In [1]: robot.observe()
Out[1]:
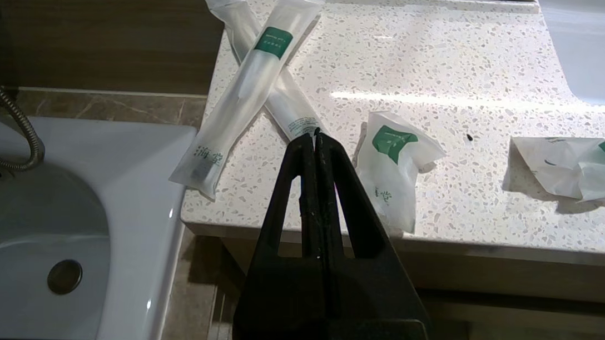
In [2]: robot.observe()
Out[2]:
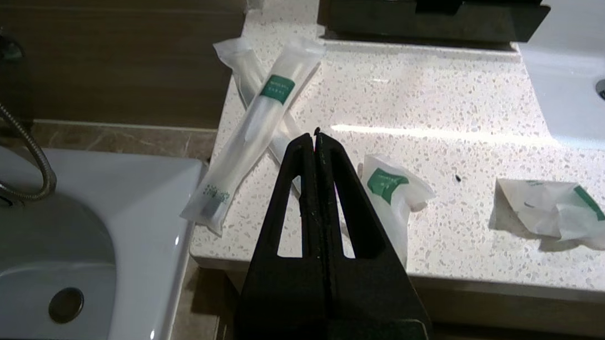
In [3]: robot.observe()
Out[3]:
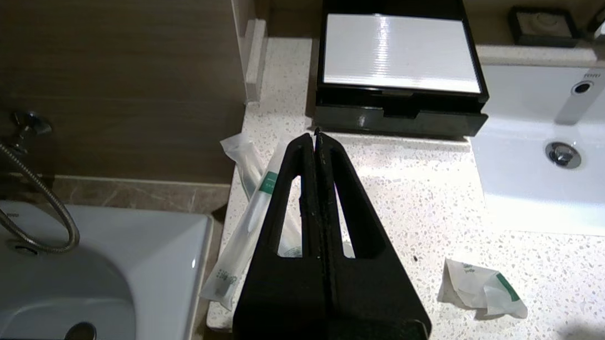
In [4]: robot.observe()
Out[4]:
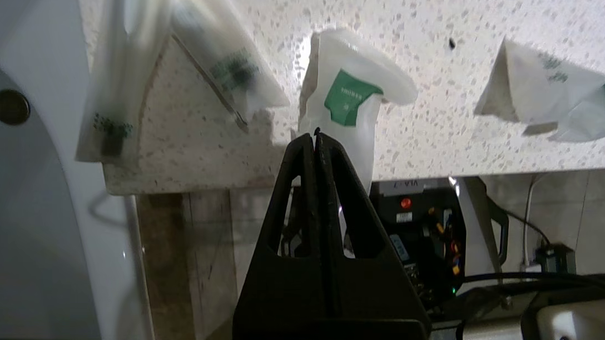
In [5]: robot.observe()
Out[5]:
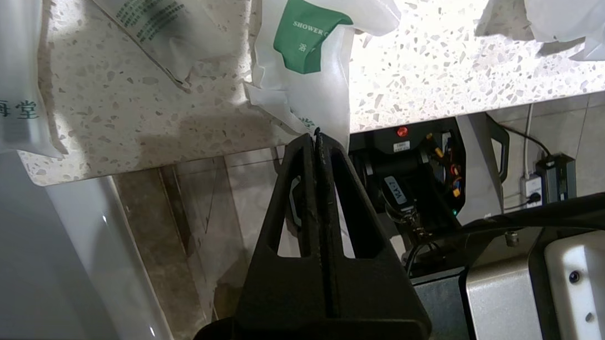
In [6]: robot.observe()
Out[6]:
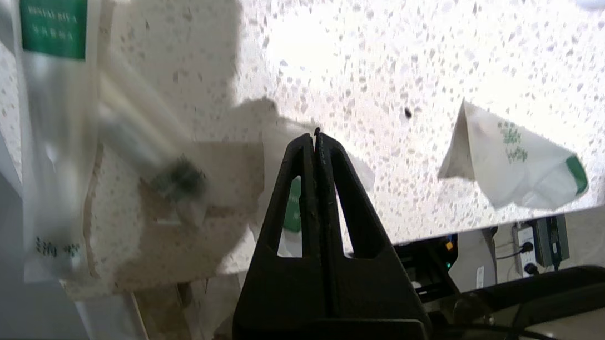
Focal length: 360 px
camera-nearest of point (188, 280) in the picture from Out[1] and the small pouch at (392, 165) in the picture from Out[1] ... small pouch at (392, 165) in the picture from Out[1]
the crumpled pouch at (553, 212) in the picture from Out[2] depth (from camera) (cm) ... 26.9
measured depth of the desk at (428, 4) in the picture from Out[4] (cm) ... 22.2
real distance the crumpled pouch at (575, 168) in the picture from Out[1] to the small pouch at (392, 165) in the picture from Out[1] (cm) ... 11.9
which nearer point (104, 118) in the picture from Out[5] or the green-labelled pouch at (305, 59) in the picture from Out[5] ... green-labelled pouch at (305, 59) in the picture from Out[5]
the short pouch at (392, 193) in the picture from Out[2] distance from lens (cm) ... 28.4
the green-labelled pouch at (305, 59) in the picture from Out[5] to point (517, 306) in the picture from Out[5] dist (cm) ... 26.4
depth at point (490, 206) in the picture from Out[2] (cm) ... 31.2
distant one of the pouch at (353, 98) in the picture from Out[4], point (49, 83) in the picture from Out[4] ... point (49, 83) in the picture from Out[4]
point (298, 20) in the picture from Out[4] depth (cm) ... 21.6
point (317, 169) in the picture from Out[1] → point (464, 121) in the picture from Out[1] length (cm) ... 24.0
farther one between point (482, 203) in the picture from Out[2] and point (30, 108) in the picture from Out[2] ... point (30, 108) in the picture from Out[2]
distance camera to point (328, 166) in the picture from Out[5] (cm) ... 11.1
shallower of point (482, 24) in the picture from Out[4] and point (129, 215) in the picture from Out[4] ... point (482, 24) in the picture from Out[4]
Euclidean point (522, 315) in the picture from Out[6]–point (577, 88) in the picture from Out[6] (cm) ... 24.0
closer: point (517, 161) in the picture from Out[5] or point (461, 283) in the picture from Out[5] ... point (461, 283) in the picture from Out[5]
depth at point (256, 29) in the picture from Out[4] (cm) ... 21.5
